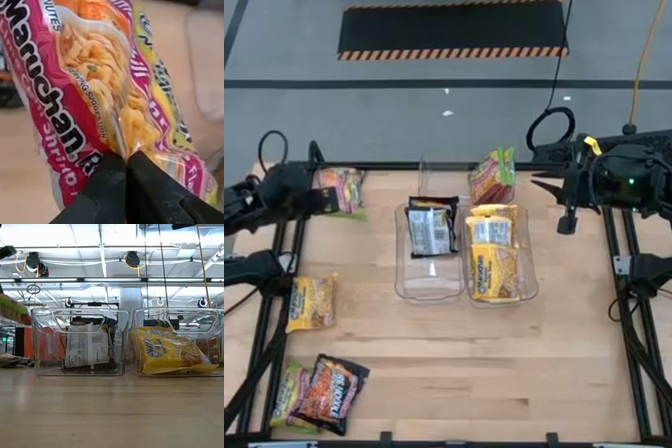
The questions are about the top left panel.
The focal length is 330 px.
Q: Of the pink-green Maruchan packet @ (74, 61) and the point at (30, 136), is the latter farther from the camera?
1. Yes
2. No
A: 1
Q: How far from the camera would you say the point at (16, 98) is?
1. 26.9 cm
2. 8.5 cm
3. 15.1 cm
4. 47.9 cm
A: 1
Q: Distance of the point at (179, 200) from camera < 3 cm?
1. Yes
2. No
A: 2
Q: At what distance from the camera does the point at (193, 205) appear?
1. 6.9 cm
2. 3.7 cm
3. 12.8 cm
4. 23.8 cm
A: 1
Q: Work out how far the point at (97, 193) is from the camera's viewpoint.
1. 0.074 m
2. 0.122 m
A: 1
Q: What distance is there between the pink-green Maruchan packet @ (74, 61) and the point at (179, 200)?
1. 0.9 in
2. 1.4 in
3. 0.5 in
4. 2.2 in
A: 4
